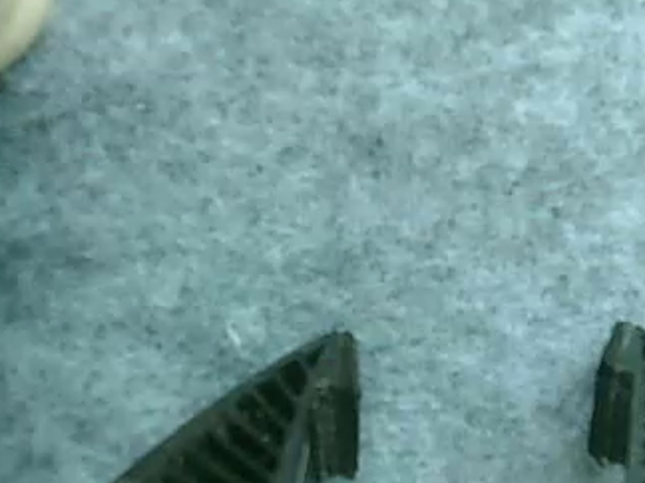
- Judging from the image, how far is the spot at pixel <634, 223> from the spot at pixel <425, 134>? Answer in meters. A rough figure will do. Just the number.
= 0.03
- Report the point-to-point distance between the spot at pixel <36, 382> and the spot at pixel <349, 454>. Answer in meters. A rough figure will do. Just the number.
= 0.05
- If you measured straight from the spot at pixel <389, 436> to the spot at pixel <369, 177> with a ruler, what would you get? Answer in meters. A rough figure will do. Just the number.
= 0.04
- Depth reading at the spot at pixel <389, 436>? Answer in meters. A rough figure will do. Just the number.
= 0.13
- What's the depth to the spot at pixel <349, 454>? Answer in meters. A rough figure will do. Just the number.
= 0.11
